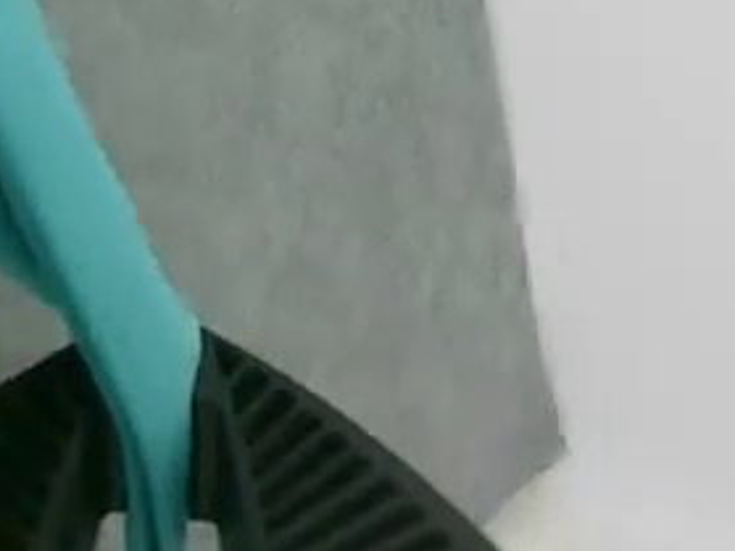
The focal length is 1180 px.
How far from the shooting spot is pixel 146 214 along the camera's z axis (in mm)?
429

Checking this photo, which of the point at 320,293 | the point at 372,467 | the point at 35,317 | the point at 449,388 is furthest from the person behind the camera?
the point at 449,388

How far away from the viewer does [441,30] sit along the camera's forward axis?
1.788ft

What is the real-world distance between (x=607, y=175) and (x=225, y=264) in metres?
0.208

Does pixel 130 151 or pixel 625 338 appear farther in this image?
pixel 625 338

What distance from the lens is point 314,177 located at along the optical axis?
501mm

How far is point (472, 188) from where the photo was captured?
0.599m

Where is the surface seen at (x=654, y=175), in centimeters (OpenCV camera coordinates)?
(13.2, -4.7, 56.5)

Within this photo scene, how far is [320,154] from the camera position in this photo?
499mm

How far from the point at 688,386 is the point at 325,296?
20.8 cm

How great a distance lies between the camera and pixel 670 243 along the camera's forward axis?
583 mm

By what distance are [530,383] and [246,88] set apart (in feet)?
1.001

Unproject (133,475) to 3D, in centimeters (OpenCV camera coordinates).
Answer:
(-2.4, 2.0, 12.2)

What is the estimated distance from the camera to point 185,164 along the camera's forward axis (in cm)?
43.8

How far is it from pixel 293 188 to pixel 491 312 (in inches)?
7.34

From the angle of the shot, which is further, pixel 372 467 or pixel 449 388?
pixel 449 388

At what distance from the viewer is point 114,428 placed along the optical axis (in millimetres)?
121

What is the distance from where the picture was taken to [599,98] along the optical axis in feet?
1.833

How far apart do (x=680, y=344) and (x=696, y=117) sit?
0.431 feet

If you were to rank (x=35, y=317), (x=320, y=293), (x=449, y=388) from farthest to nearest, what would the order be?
(x=449, y=388)
(x=320, y=293)
(x=35, y=317)

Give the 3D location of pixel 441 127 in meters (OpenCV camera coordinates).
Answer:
(0.035, -0.070, 0.565)

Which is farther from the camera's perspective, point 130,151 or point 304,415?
point 130,151

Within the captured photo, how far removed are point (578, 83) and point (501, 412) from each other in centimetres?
20.4
